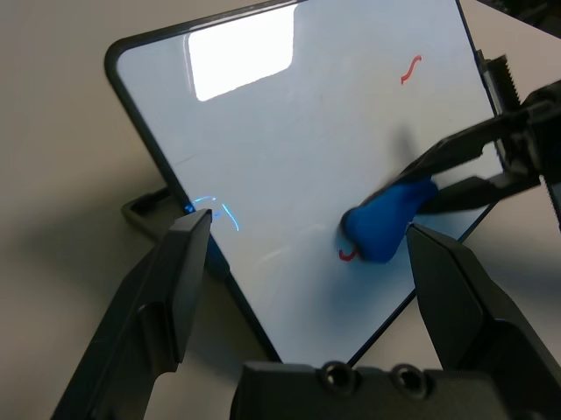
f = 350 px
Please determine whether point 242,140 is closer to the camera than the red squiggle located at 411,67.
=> Yep
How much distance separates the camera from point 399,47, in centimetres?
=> ~24.9 centimetres
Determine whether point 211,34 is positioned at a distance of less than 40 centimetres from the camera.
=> Yep
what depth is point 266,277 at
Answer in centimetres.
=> ~18.7 centimetres
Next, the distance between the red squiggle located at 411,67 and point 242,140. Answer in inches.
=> ~6.3 inches
